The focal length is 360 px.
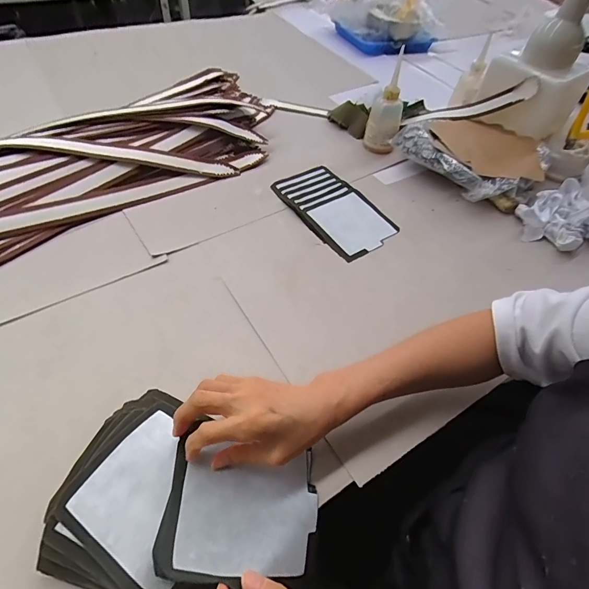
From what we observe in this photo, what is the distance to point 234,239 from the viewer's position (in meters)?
0.569

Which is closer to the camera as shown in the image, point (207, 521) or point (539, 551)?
point (539, 551)

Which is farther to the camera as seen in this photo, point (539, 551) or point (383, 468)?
point (383, 468)

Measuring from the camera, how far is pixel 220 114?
0.644 metres

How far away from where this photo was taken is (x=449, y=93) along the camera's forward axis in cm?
94.1

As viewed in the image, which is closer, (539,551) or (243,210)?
(539,551)

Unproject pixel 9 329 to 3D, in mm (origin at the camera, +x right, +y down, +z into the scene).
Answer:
(-340, 42, 433)

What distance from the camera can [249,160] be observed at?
0.669 metres

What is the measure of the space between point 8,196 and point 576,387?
2.335 feet

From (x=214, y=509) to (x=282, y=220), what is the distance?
0.421 m

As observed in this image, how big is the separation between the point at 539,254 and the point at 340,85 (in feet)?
2.451

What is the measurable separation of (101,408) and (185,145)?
1.483 feet

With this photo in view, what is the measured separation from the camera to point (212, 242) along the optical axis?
0.557 m

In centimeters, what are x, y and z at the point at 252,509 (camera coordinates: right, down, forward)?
(-3.8, 19.4, 32.6)

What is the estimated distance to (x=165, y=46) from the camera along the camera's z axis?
2.891ft

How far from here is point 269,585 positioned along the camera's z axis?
279 millimetres

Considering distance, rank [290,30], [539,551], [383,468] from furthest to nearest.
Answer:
1. [290,30]
2. [383,468]
3. [539,551]

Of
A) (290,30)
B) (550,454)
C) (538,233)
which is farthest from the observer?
(290,30)

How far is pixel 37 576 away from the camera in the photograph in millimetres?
291

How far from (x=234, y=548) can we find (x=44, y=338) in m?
0.318

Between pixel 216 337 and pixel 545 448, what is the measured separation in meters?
0.350

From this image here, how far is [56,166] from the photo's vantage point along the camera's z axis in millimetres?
550

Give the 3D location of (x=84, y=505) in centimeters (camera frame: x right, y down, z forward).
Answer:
(-18.2, 18.3, 31.4)
